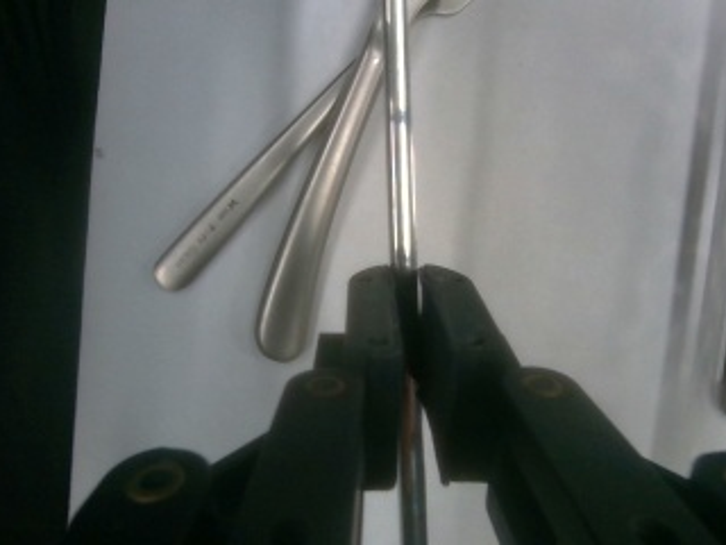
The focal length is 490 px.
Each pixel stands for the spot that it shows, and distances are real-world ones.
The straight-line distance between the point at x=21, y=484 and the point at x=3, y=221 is 9.3cm.
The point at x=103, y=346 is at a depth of 16.7cm.
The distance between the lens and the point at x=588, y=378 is 19.0cm.
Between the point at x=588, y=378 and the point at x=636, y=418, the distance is 2.7cm.
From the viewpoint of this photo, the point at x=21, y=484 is 17.1cm away.
